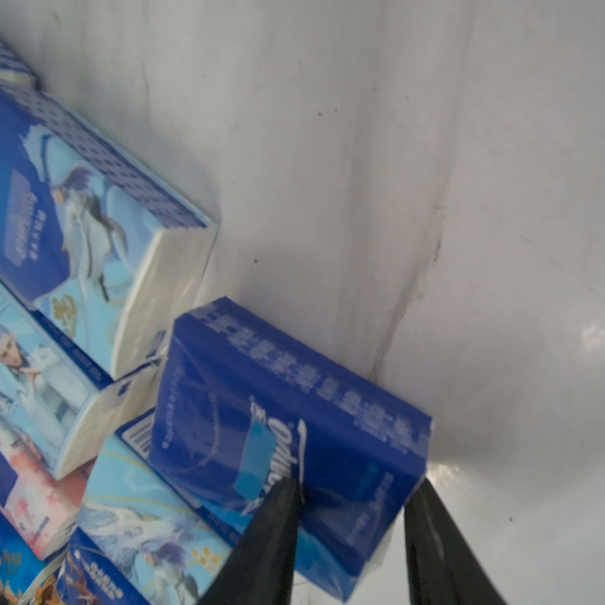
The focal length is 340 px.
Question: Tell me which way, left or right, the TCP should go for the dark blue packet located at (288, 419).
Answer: left

